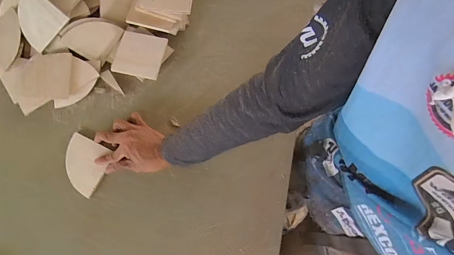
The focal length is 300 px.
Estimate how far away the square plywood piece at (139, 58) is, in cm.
65.2
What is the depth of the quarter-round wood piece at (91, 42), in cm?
65.3
